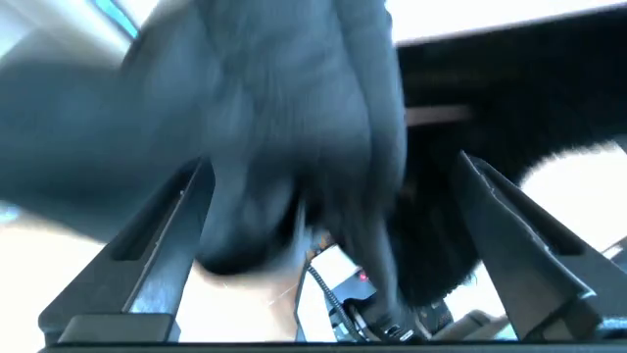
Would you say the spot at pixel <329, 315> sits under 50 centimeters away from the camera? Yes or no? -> No
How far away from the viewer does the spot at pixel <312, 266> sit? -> Around 93.7 centimeters.
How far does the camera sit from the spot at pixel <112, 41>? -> It's 72.2 centimeters away.
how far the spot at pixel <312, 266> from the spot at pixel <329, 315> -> roughly 15.5 centimeters
